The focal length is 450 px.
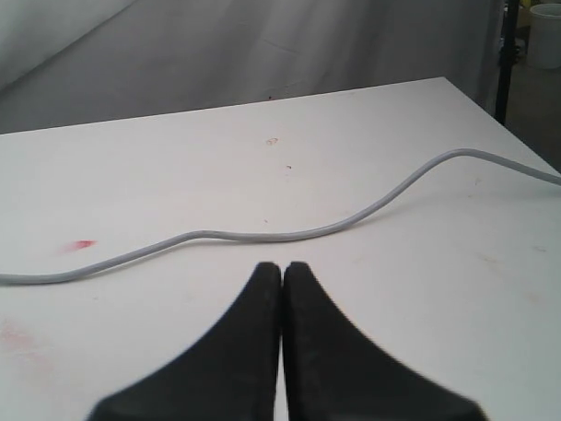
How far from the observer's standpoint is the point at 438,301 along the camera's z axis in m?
0.345

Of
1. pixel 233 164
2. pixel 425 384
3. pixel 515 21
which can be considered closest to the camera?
pixel 425 384

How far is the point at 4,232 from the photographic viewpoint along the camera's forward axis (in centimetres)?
46.1

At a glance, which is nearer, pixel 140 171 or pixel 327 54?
pixel 140 171

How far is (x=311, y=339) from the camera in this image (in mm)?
79

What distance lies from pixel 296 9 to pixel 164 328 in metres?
0.747

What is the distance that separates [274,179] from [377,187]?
111 millimetres

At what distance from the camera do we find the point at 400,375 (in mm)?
67

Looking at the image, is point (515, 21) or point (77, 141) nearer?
point (77, 141)

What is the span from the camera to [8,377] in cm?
32.1

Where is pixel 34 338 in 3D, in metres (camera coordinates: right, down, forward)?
(-0.185, 0.096, 0.348)

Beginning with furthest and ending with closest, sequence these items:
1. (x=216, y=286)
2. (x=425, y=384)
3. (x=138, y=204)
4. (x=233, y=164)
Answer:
(x=233, y=164) → (x=138, y=204) → (x=216, y=286) → (x=425, y=384)

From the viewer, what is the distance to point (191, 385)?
2.44 inches

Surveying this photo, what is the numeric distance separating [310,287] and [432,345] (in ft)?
0.804

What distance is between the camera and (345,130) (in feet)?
1.895

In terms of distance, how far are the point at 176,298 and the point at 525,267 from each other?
0.278 meters

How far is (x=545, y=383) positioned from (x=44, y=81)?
0.941 metres

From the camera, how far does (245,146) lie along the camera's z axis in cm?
56.6

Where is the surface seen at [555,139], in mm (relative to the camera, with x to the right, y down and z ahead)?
(1214, -315, 2032)

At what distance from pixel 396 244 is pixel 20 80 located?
82.4 centimetres

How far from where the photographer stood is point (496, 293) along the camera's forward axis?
34.7 cm

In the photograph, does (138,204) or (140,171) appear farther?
(140,171)

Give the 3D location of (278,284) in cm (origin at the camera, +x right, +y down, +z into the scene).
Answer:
(0.0, 1.7, 10.3)
